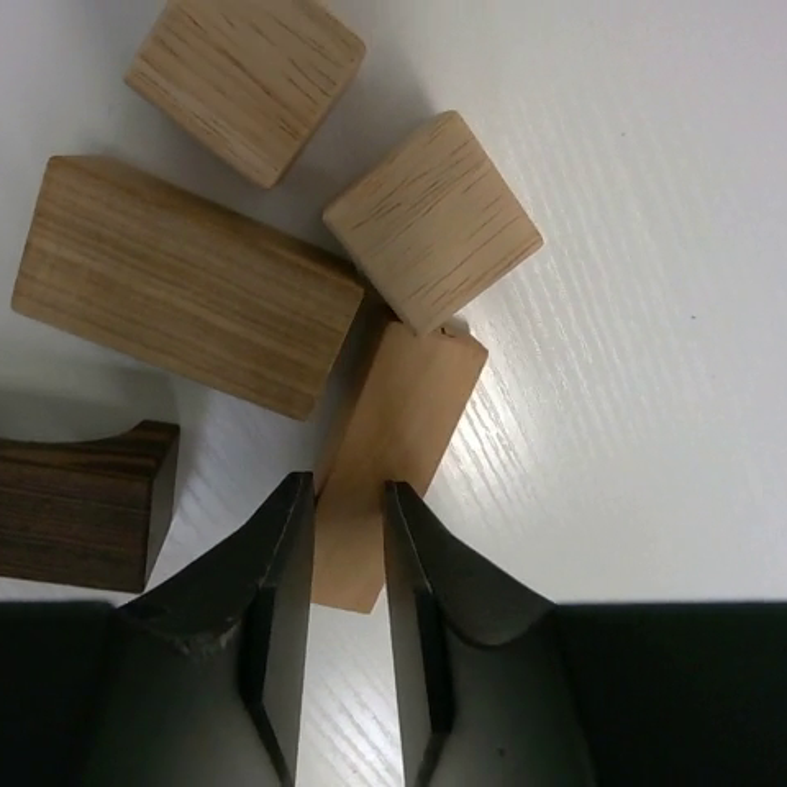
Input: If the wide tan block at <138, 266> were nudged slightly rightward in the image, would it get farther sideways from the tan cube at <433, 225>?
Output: No.
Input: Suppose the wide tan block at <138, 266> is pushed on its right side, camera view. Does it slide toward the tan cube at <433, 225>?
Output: No.
